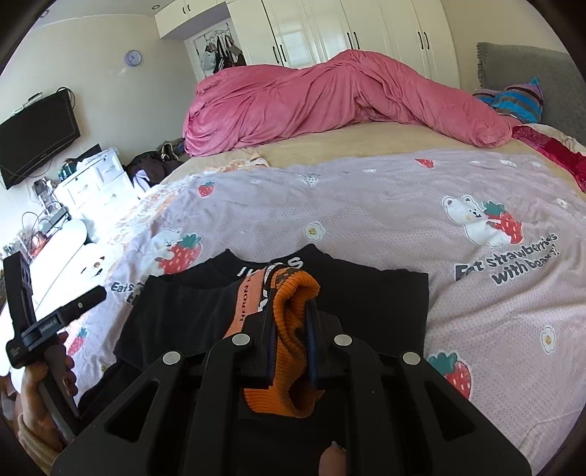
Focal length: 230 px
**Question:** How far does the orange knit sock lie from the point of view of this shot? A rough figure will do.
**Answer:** Maybe 10 cm.

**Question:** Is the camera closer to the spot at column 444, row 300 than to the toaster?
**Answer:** I can't see the toaster here.

